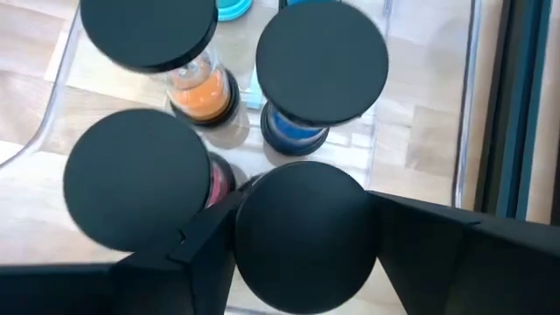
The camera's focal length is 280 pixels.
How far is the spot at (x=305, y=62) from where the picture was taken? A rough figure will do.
10 cm
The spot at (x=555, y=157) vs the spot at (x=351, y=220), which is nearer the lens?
the spot at (x=351, y=220)
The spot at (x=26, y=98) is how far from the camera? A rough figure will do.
20 cm
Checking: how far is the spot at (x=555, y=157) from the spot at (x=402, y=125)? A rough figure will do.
11 cm
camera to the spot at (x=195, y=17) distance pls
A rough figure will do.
10 cm
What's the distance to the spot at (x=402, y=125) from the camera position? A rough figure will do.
20 cm
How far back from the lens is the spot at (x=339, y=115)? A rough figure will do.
9 cm
